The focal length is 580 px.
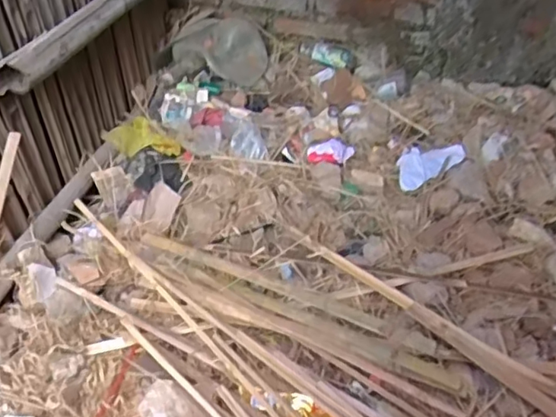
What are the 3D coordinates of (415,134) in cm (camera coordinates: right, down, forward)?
(33.0, -17.8, 140.0)

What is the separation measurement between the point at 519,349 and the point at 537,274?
0.163m

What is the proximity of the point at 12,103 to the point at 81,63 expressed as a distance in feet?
0.801

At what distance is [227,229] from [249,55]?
2.071 ft

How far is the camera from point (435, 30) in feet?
5.085

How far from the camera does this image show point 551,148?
4.292 feet

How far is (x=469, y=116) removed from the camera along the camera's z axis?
1.454m

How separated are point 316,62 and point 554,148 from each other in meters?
0.646

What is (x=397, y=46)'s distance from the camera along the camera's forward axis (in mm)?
1588

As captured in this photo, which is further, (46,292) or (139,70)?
(139,70)

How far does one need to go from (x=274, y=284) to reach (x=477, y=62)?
95.8 cm

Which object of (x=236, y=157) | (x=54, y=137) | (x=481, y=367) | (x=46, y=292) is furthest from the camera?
(x=236, y=157)

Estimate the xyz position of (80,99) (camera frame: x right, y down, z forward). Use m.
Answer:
(-0.430, -0.238, 1.234)

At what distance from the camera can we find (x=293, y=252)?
3.531 ft

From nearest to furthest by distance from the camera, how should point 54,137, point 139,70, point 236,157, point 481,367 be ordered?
point 481,367, point 54,137, point 236,157, point 139,70

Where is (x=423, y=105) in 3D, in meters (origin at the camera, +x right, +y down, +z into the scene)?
(0.355, -0.252, 1.427)

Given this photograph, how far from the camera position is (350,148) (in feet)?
4.296

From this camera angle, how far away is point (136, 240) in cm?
110.6

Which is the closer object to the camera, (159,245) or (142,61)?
(159,245)

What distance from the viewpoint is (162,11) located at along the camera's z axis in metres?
1.589

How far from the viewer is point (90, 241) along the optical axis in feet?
3.711

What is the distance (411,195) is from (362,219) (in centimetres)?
13.2

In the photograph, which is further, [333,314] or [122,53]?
[122,53]
